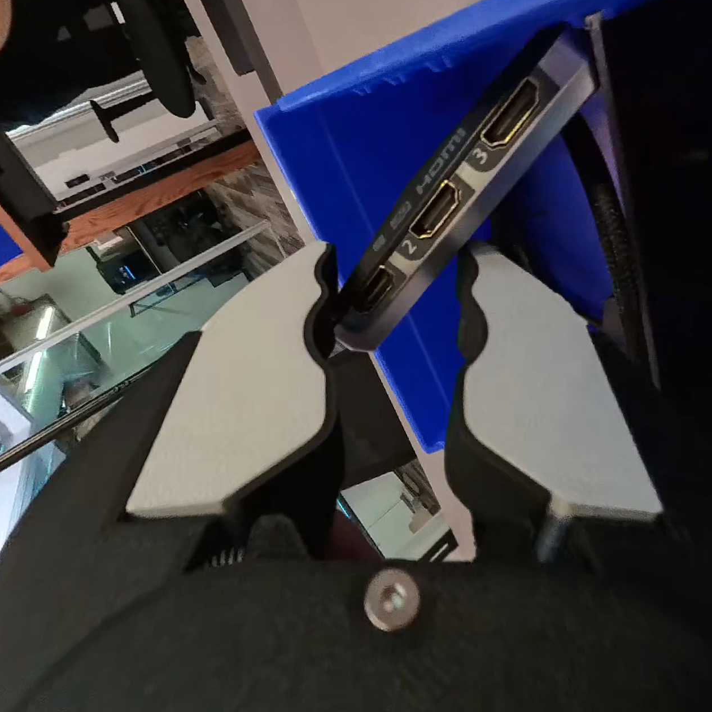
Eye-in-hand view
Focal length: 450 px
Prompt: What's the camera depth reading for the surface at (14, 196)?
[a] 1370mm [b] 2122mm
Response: [a]

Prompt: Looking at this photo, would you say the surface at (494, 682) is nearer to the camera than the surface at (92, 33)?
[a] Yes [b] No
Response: [a]

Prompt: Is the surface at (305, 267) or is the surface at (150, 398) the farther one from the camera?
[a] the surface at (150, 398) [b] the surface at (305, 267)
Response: [b]

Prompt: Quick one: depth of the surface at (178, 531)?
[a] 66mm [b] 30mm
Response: [a]

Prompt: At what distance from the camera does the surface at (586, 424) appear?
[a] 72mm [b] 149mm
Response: [a]

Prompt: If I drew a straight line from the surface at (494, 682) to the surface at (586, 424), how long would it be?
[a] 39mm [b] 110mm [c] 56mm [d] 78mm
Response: [a]

